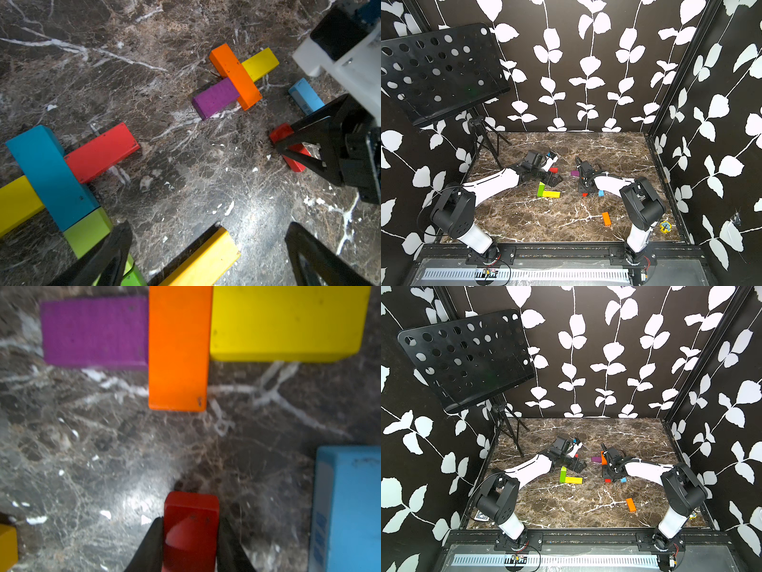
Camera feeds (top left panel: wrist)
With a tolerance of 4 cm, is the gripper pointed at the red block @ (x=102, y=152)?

No.

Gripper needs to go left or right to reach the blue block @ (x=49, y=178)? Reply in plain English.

The blue block @ (x=49, y=178) lies to the gripper's left.

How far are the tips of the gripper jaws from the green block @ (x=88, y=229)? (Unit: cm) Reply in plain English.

From the end effector fingertips to the green block @ (x=88, y=229) it is 11.8 cm.

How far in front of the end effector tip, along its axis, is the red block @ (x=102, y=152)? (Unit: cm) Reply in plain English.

In the pointing direction, the distance still to close between the jaws and the red block @ (x=102, y=152) is 7.3 cm.

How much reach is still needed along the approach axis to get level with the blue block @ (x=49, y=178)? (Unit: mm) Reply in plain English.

Along where the gripper points, the separation between its tips and the blue block @ (x=49, y=178) is 50 mm.

